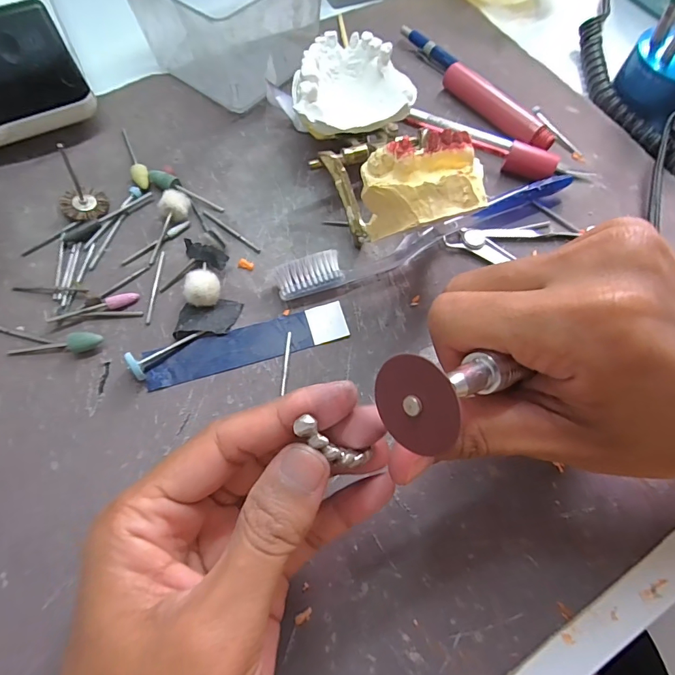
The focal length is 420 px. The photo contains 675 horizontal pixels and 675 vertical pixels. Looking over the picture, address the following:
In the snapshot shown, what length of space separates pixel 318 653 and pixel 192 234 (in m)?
0.215

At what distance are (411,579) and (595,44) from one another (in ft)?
1.252

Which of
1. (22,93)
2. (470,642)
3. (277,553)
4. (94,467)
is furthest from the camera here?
(22,93)

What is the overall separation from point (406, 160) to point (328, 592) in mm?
181

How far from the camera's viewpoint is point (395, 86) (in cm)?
24.7

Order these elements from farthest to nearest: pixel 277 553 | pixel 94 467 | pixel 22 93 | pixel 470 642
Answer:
1. pixel 22 93
2. pixel 94 467
3. pixel 470 642
4. pixel 277 553

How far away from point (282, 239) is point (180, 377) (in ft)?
0.317

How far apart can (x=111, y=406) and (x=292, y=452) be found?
12.2 centimetres

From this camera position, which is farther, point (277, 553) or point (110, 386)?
point (110, 386)

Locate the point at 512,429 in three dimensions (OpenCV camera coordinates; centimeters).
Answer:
(5.5, 2.9, 13.3)

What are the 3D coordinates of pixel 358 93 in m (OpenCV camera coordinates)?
(0.012, -0.146, 0.252)

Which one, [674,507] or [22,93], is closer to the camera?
[674,507]

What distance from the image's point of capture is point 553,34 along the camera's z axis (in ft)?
1.124

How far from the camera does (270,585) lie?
0.377 ft

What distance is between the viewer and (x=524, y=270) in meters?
0.134

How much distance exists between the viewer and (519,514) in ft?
0.628

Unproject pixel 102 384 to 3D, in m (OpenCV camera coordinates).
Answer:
(-0.115, 0.023, 0.207)

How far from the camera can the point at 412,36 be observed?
312mm

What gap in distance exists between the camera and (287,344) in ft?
0.709

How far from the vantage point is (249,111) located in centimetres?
28.6

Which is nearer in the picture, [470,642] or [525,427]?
[525,427]

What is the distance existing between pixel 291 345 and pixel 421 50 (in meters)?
0.249

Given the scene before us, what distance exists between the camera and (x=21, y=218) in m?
0.239
